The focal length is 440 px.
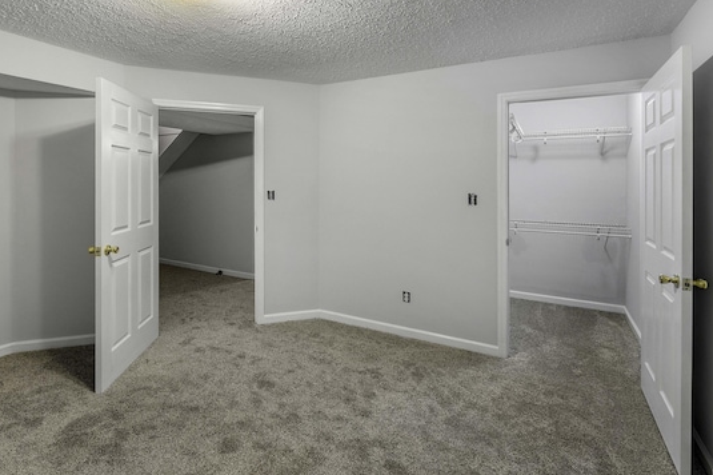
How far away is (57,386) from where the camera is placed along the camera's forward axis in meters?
2.69

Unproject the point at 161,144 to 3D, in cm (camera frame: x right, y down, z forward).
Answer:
(-325, -154, 725)

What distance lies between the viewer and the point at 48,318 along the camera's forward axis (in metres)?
3.43

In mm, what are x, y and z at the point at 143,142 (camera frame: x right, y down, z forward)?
(-1566, -697, 3186)

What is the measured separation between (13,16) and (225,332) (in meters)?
2.62

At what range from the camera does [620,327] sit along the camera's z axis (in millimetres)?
4084

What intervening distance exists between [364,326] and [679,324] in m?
2.51

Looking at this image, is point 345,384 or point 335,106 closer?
point 345,384

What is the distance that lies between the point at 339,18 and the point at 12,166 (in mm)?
2695

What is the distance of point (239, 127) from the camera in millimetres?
5981

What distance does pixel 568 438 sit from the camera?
2.20 meters

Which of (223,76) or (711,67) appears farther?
(223,76)

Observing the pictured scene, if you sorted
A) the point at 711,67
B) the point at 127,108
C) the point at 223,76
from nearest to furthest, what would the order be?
the point at 711,67 → the point at 127,108 → the point at 223,76

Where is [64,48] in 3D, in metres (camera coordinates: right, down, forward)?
(-2.06, -1.33, 3.07)

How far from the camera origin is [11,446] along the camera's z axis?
2028mm

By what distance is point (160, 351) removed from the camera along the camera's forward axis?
3.30 m

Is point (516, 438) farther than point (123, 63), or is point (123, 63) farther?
point (123, 63)

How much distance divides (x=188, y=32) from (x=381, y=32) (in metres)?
1.23

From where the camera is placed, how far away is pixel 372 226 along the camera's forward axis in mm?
3952

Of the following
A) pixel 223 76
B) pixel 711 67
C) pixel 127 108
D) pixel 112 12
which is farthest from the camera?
pixel 223 76

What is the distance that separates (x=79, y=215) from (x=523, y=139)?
14.9 feet

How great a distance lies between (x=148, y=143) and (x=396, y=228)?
2.09 metres

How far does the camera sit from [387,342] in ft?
11.9
